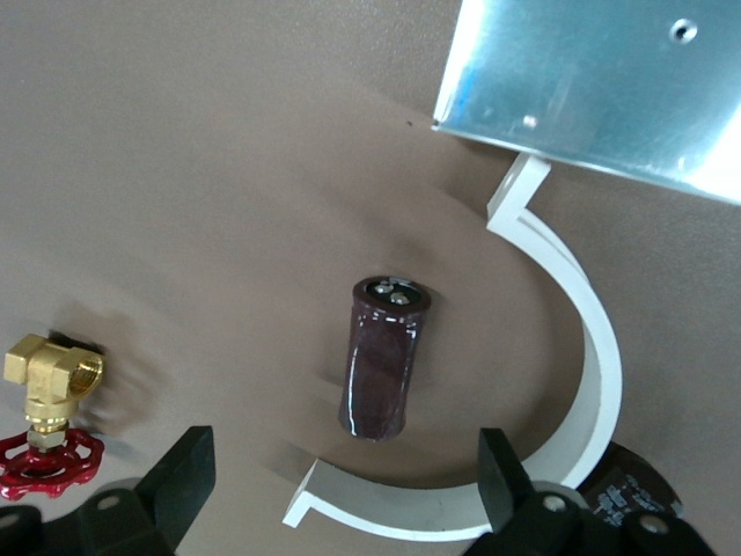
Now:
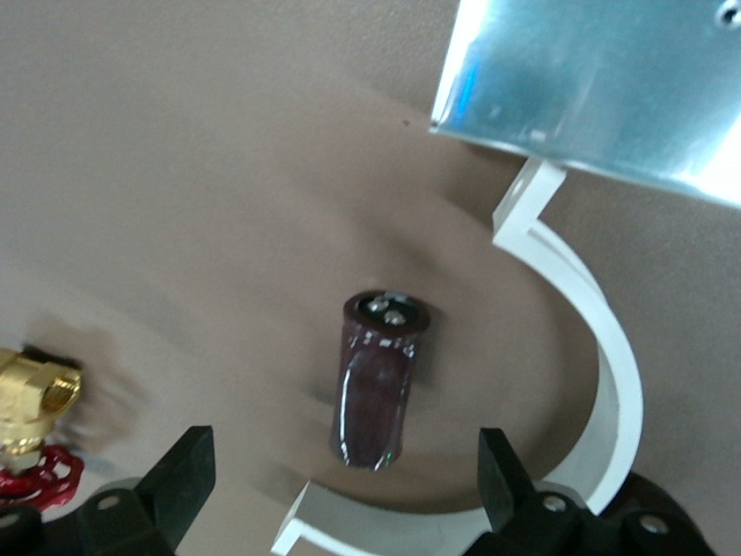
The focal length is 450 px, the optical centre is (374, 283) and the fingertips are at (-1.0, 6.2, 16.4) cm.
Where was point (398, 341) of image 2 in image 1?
[402, 320]
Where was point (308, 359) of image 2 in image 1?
[317, 342]
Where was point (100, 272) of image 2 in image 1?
[124, 262]
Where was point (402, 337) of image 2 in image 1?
[405, 316]
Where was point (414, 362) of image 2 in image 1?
[416, 340]
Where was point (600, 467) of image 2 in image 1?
[584, 436]
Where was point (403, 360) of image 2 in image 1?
[406, 339]
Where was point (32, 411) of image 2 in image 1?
[61, 392]
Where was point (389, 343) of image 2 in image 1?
[395, 320]
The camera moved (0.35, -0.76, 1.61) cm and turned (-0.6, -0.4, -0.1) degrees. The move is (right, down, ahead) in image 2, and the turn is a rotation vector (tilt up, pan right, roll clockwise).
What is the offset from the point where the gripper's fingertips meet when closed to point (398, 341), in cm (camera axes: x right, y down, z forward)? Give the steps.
Same point in image 1: (402, 320)
Lens distortion: small
Without the rotation = (402, 320) rotated by (0.6, 0.4, 0.1) degrees = (405, 315)
Shift in y = 315 - 341 = -26 px
Pixels from centre = 315 - 283 = 32 px
Depth = (focal length × move down - pixels from centre × move ahead) / shift = (450 × (-0.76) - 32 × 1.61) / (-26) = (-342 - 51.52) / (-26) = -393.52 / (-26) = 15.1 cm
Right of the camera = (x - centre x) × depth / focal length = (398 - 374) × 15.1 / 450 = 0.8 cm
Down from the camera = (y - centre y) × depth / focal length = (341 - 283) × 15.1 / 450 = 1.9 cm
Offset = (right, down, depth) - fingertips = (0.8, 1.9, 15.1) - (-1.0, 6.2, 16.4) = (1.8, -4.3, -1.3) cm
Between the fingers? no
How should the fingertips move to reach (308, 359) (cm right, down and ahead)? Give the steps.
Same point in image 1: (317, 342)
Lens distortion: small
Without the rotation = (317, 342) rotated by (0.6, 0.4, 0.1) degrees = (320, 337)
Shift in y = 337 - 359 = -22 px
Pixels from centre = 337 - 283 = 54 px
Depth = (focal length × move down - pixels from centre × move ahead) / shift = (450 × (-0.76) - 54 × 1.61) / (-22) = (-342 - 86.94) / (-22) = -428.94 / (-22) = 19.5 cm
Right of the camera = (x - centre x) × depth / focal length = (308 - 374) × 19.5 / 450 = -2.9 cm
Down from the camera = (y - centre y) × depth / focal length = (359 - 283) × 19.5 / 450 = 3.3 cm
Offset = (right, down, depth) - fingertips = (-2.9, 3.3, 19.5) - (-1.0, 6.2, 16.4) = (-1.9, -2.9, 3.1) cm
Between the fingers? no
